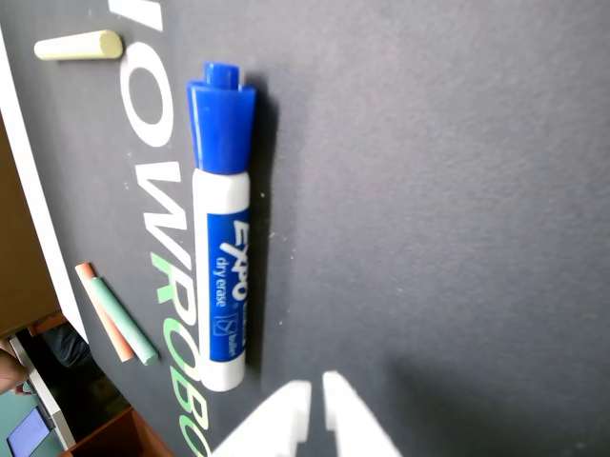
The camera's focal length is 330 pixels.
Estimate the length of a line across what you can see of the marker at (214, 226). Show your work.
Actual size ≈ 1.6 cm
Edge pixels: (194, 226), (248, 226)
Apparent size = 248 - 194 = 54 px
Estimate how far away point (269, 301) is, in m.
0.12
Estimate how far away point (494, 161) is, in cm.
6.2
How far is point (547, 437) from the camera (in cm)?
7.1
